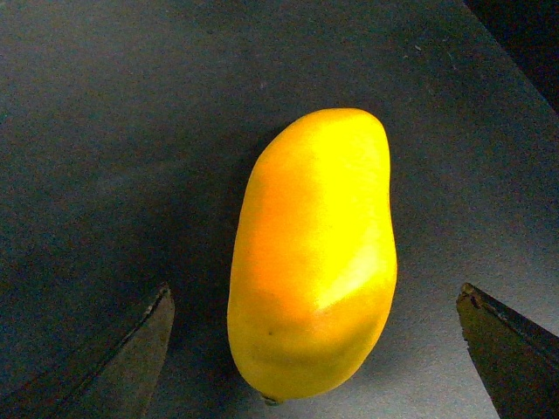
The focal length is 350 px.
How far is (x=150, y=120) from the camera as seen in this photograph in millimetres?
182

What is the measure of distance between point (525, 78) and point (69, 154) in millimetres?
250

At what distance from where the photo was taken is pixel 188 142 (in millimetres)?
178

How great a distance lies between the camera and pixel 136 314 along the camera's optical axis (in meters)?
0.083

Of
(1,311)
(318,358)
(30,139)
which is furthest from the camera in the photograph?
(30,139)

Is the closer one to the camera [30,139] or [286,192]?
[286,192]

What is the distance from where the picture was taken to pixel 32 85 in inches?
7.41

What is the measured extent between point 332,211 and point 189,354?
87 millimetres

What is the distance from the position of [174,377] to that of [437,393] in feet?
0.357

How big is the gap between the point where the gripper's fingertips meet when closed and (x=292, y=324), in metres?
0.012

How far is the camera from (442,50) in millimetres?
199

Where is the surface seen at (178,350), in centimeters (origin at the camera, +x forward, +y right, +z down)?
(14.7, -4.3, 5.8)

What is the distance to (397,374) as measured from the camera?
14.5cm

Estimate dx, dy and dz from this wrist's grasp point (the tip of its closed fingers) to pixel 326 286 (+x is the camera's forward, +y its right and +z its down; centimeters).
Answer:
(0.5, 0.6, 0.0)

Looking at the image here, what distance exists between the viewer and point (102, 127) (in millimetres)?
181

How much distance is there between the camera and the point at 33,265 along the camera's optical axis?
6.22 inches

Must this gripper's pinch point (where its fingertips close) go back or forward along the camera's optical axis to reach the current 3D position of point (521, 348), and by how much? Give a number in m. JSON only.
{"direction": "back", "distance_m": 0.024}

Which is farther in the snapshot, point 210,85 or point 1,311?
point 210,85

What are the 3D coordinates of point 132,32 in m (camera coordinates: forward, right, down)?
(0.200, -0.086, -0.105)

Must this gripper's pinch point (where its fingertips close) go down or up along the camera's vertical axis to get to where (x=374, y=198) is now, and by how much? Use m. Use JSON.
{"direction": "up", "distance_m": 0.028}

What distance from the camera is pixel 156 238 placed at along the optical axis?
16.3 cm

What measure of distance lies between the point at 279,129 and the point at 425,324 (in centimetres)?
11.6

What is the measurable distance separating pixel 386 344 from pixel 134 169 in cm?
14.4

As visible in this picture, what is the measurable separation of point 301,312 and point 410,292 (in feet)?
0.242

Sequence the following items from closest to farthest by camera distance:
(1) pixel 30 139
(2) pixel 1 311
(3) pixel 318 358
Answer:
(3) pixel 318 358 → (2) pixel 1 311 → (1) pixel 30 139

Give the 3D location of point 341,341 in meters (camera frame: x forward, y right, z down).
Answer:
(0.105, 0.019, 0.039)

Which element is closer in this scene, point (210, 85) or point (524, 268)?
point (524, 268)
